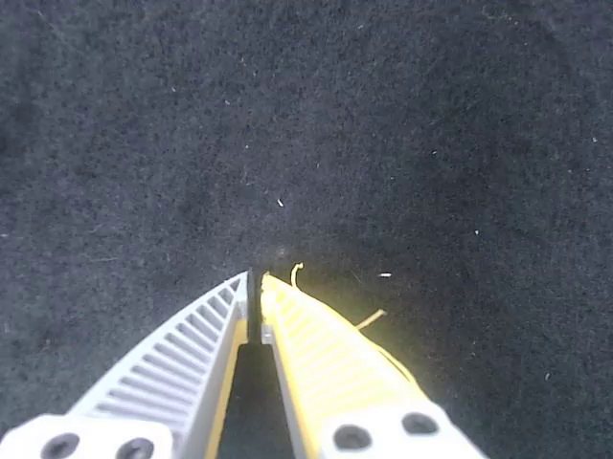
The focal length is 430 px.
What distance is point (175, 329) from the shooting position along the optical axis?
10.0 centimetres

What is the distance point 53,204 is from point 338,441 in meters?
0.095

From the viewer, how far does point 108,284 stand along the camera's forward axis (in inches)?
4.70

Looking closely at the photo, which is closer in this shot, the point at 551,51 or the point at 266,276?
the point at 266,276

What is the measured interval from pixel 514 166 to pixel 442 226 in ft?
0.104

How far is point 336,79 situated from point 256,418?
0.333 feet

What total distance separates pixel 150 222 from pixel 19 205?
34 mm

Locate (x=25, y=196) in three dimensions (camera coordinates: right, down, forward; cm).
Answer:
(-7.2, -0.7, 11.7)

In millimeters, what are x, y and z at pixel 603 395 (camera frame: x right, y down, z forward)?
(102, 57, 143)

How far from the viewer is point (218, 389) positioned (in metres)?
0.094

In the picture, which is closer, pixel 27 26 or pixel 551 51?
pixel 27 26

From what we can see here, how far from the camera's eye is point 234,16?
127 mm

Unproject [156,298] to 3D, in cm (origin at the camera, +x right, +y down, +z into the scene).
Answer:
(-3.9, 2.1, 12.1)

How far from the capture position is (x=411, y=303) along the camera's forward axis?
134 mm

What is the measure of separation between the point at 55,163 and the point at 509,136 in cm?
13.6

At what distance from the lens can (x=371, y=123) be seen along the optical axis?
0.439 feet

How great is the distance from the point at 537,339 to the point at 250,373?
0.092 metres

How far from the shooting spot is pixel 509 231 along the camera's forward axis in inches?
5.51

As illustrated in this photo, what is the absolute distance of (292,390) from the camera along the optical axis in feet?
0.294

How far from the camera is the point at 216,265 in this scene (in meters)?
0.125

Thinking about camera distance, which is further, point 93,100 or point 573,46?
point 573,46
